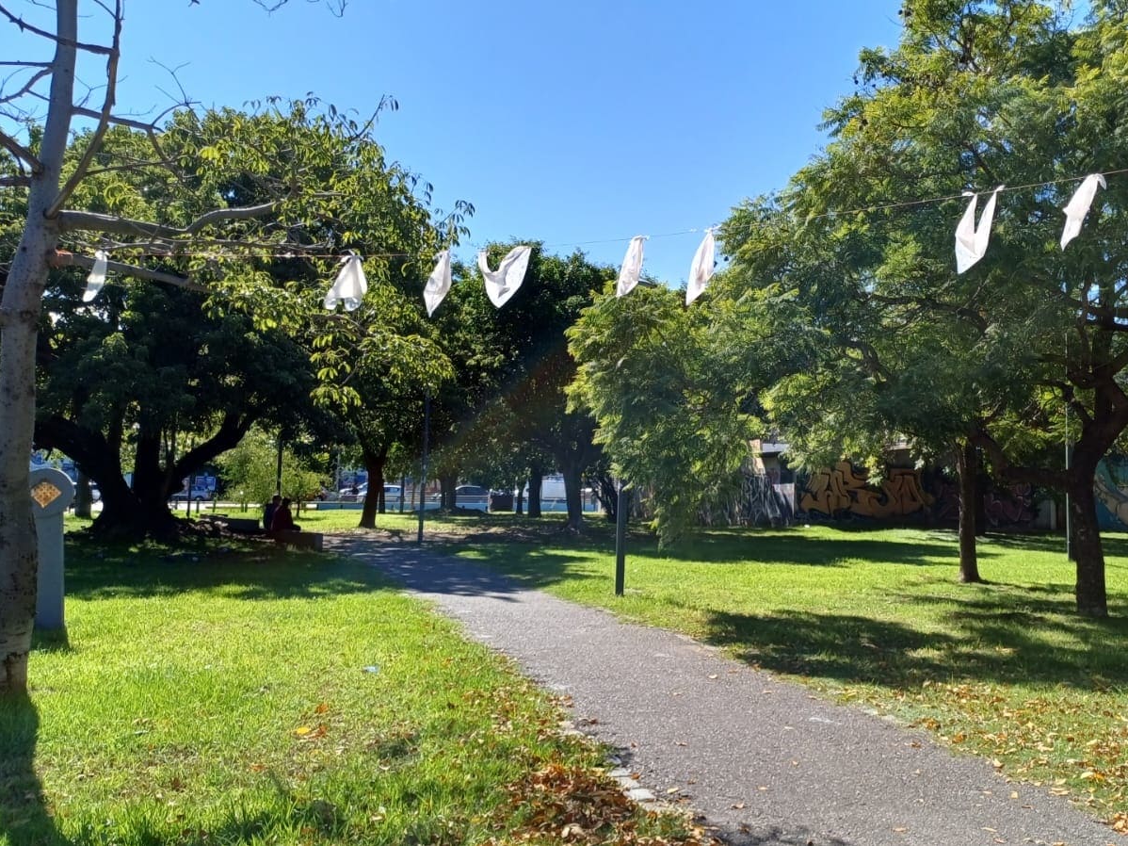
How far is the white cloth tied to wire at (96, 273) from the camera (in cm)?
743.4
